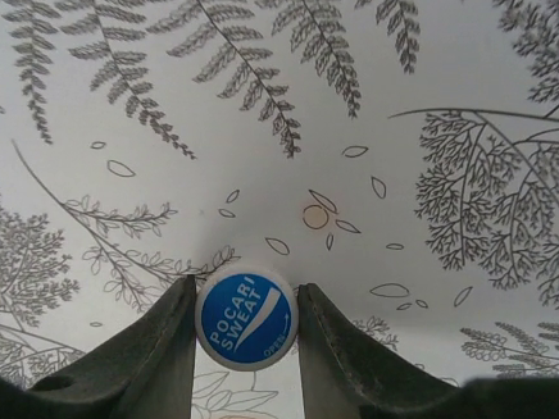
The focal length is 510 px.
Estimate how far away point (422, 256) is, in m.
0.146
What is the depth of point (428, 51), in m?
0.129
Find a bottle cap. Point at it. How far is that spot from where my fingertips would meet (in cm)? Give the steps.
Where the fingertips would meet: at (249, 291), depth ≈ 14.9 cm
Bottle cap: at (245, 304), depth ≈ 13.6 cm
Ahead = object depth - fingertip depth = 13.6 - 14.9 = -1.3 cm
Right of the fingertips ≈ -0.1 cm
Down from the fingertips ≈ 0.2 cm
Distance = √(ahead² + right² + down²) = √((-1.3)² + (-0.1)² + 0.2²) = 1.3 cm
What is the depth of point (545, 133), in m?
0.132
